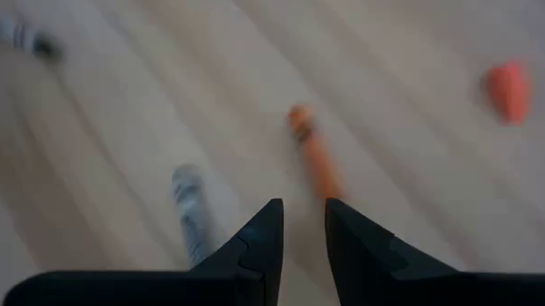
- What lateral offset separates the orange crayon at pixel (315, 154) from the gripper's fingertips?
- Right by 6 mm.
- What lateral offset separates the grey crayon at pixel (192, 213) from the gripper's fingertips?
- Left by 47 mm.
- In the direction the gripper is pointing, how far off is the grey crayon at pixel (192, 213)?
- 16 mm.
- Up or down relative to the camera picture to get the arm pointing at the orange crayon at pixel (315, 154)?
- Up.
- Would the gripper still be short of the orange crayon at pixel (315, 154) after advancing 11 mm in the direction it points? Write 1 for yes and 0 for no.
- 1
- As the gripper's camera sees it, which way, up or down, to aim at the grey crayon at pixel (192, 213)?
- Down.
